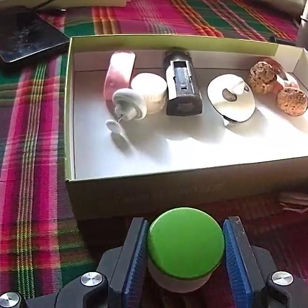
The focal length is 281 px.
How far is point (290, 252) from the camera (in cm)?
15.1
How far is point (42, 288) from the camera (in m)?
0.112
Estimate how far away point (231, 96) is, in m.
0.209
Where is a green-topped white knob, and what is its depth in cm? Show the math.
Pixel: (185, 256)
Endpoints: (147, 250), (224, 250)
Size in pixels = 224 - 147 = 77 px
True size: about 2.8 cm
Depth = focal length * true size / size in pixels = 281 * 2.8 / 77 = 10.2 cm
